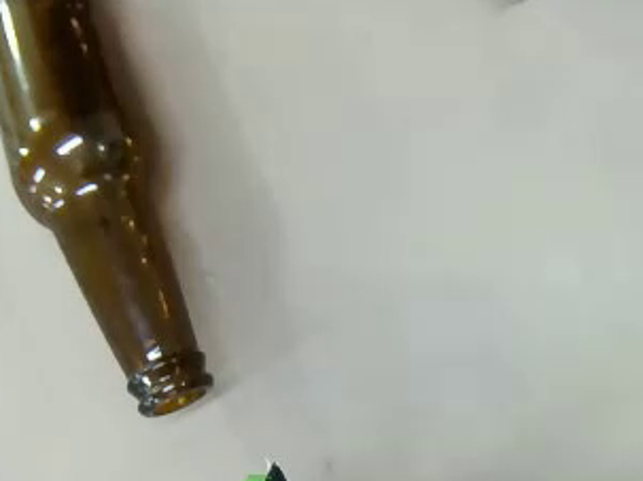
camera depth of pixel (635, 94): 23.6 centimeters
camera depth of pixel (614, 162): 23.5 centimeters
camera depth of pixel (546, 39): 24.9 centimeters
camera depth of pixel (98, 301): 24.5 centimeters
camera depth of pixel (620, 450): 21.9 centimeters
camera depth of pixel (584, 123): 24.0 centimeters
